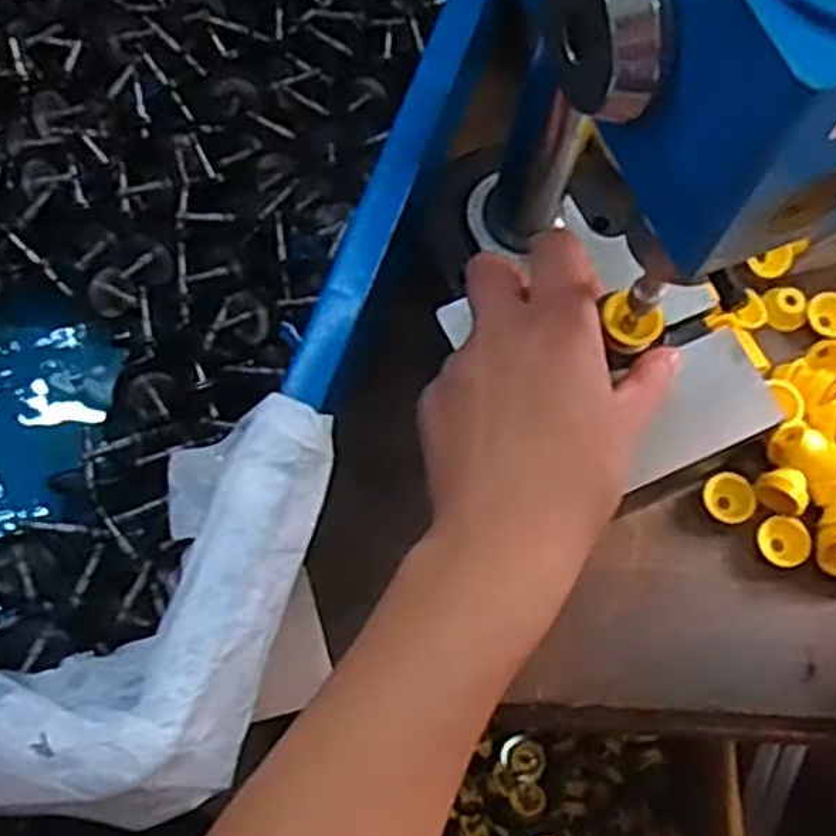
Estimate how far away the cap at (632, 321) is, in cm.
38.5
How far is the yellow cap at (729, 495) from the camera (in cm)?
45.6
